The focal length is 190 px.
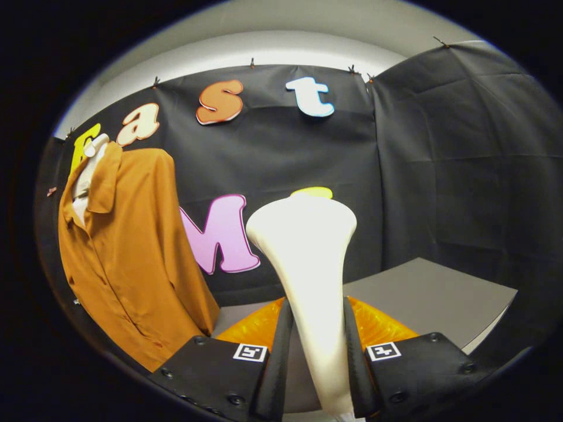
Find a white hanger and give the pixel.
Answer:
[94,146]

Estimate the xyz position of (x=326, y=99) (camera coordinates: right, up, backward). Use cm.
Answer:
(18.1, 60.6, -73.9)

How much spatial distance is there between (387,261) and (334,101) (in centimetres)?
94.4

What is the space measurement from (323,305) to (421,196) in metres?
0.801

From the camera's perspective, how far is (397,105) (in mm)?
678

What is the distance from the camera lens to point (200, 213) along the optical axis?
666 mm

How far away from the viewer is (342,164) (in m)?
0.769

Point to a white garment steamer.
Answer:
(305, 257)

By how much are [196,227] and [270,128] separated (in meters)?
0.515

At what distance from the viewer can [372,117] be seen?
78.4 cm

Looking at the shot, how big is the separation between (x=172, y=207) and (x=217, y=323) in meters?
0.259

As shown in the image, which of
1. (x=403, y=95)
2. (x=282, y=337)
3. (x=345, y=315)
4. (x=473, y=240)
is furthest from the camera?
(x=403, y=95)

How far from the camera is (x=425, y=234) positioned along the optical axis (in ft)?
2.143

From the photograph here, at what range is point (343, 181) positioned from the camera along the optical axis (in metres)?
0.771

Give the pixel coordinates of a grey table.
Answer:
(443,292)

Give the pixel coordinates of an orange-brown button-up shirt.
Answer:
(126, 252)

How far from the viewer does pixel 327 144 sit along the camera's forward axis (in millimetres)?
751

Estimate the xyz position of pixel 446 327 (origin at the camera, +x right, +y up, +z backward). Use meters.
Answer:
(0.220, -0.191, -0.141)

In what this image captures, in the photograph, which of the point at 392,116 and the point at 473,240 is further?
the point at 392,116

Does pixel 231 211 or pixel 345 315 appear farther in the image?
pixel 231 211

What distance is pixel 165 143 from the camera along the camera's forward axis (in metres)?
0.618
